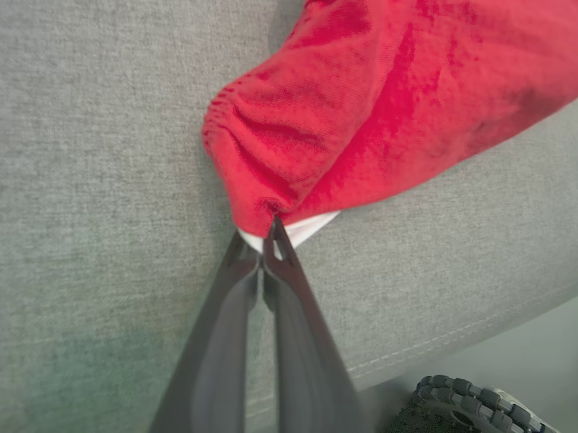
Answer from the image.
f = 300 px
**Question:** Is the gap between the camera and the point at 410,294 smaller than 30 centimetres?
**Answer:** yes

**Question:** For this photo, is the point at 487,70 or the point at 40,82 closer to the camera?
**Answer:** the point at 40,82

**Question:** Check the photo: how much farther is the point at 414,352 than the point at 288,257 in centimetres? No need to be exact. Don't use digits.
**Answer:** five centimetres

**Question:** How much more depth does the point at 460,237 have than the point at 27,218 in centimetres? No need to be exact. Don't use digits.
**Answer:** eight centimetres

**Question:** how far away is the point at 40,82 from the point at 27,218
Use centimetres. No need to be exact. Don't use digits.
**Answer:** four centimetres

